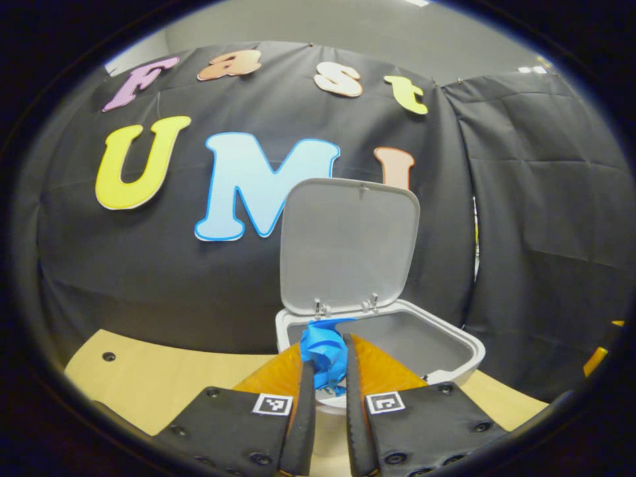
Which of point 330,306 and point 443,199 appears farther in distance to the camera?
point 443,199

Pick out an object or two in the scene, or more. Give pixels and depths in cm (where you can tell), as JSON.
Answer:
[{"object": "black cloth wall", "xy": [539, 218]}, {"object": "pale wooden tabletop", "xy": [168, 385]}, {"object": "blue crumpled paper", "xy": [322, 351], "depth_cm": 9.8}, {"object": "grey garbage bin", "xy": [466, 358]}]

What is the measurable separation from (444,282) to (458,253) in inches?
5.87

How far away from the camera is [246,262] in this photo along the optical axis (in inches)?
19.31

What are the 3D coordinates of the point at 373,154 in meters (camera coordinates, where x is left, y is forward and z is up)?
(-0.173, 0.612, 0.305)

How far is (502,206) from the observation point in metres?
0.55

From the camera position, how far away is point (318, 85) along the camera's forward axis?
53.5cm

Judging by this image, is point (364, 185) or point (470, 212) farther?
point (470, 212)

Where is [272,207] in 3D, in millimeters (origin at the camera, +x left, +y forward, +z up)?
(113, 512, 87)

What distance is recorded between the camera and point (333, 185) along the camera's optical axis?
10.30 inches

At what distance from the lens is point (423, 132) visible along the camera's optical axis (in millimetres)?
688

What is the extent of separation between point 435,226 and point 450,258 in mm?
162

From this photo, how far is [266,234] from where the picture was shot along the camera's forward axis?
1.662 feet

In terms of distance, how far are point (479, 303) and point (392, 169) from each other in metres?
0.64

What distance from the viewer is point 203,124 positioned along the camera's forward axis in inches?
17.11

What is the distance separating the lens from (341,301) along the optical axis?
295 millimetres

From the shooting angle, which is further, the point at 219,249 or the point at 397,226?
the point at 219,249

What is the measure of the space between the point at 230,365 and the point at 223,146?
632 mm
